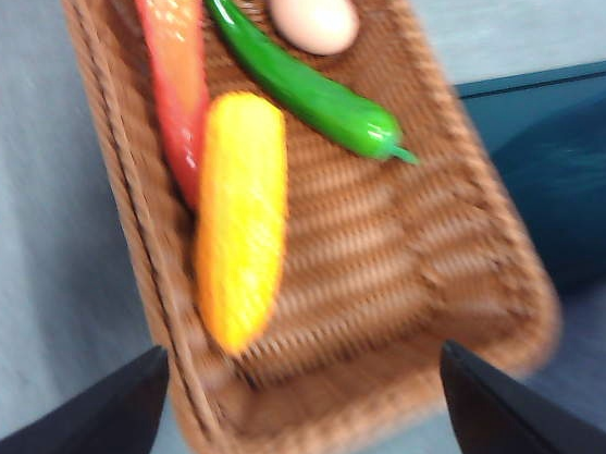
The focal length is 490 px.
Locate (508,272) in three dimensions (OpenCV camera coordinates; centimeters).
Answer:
(11.3, 2.5, 27.2)

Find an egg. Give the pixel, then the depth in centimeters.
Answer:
(314,13), 32.6 centimeters

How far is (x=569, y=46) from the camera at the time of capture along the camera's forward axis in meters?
0.429

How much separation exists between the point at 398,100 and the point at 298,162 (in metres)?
0.077

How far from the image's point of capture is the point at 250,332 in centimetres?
24.7

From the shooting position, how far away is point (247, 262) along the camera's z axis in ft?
0.819

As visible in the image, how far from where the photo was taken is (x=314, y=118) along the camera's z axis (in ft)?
1.035

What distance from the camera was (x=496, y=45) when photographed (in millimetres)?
413

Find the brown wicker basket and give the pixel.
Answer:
(494, 271)

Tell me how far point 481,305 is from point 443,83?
13.7 cm

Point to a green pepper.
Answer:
[304, 85]

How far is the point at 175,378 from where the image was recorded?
0.707 ft

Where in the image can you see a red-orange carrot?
(173, 74)

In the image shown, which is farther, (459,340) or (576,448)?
(459,340)

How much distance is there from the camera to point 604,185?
37.5 cm

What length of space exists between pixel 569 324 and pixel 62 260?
0.322 metres

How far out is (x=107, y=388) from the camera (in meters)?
0.098

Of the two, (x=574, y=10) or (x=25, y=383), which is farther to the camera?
(x=574, y=10)

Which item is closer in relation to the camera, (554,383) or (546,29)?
(554,383)

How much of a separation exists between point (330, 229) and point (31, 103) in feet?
0.674

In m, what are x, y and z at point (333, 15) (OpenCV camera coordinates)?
(0.020, -0.138, 0.328)

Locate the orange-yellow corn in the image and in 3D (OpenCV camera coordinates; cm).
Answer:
[238,221], at (-3.3, -0.3, 25.5)
